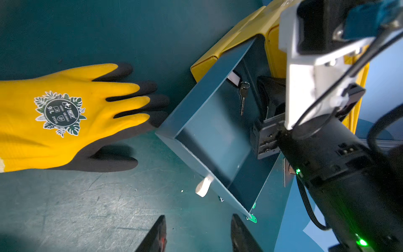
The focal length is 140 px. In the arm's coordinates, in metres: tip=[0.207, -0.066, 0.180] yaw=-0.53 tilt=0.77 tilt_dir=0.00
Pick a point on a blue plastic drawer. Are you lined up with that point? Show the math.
Blue plastic drawer: pixel (207, 94)
Where the gripper would land if it went straight down: (135, 162)
Error right in the image: about 0.045 m
Error up in the image: about 0.083 m
Image right, in the arm's axes = (cos(yaw), sin(yaw)) = (cos(-0.53), sin(-0.53)) = (0.863, -0.506)
Image up, in the arm's axes = (-sin(yaw), cos(yaw)) = (0.506, 0.863)
Move = error right * image right + error up * image up = 0.045 * (0.863, -0.506) + 0.083 * (0.506, 0.863) = (0.081, 0.049) m
Goal = tip + move = (0.207, -0.066) + (0.081, 0.049) = (0.288, -0.017) m
Length of the move = sqrt(0.081^2 + 0.049^2) = 0.095 m
Lined up (within 0.02 m)? 0.095 >= 0.02, so no
